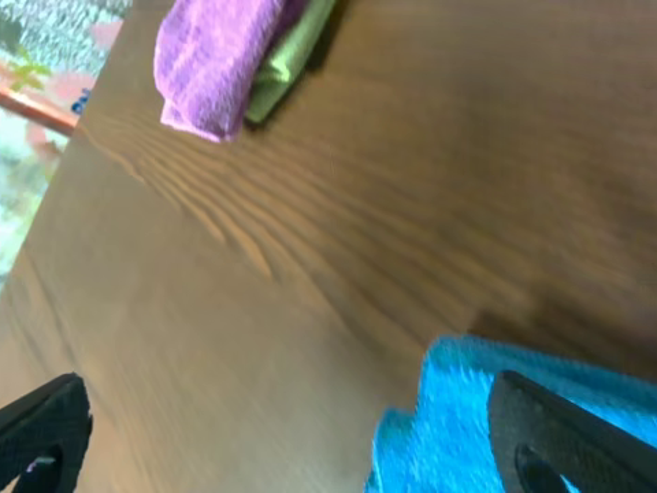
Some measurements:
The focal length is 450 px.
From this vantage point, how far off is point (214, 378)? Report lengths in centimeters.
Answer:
29.8 cm.
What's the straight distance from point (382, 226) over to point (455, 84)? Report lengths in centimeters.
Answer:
8.6 cm.
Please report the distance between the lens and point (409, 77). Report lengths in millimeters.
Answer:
268 mm.
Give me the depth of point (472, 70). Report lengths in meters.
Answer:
0.244 m.
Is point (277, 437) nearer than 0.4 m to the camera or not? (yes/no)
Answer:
Yes.
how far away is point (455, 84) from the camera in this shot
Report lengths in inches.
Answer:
9.8 in.
